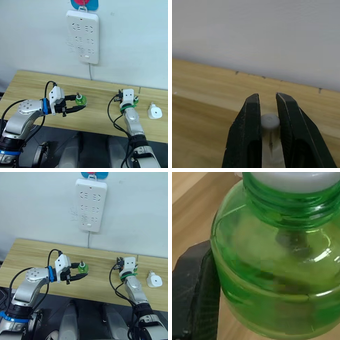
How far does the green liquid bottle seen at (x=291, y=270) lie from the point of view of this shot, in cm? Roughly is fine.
About 7 cm

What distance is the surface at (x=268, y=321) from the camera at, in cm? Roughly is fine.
About 8 cm

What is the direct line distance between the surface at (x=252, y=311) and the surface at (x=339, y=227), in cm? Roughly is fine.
About 3 cm

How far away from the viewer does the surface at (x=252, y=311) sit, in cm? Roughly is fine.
About 8 cm

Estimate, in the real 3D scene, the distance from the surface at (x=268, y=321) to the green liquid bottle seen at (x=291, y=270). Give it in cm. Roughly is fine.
About 2 cm

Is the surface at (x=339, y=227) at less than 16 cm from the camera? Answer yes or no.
Yes

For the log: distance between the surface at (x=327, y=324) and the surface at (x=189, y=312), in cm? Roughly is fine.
About 4 cm

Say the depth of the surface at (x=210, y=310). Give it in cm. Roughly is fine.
About 8 cm

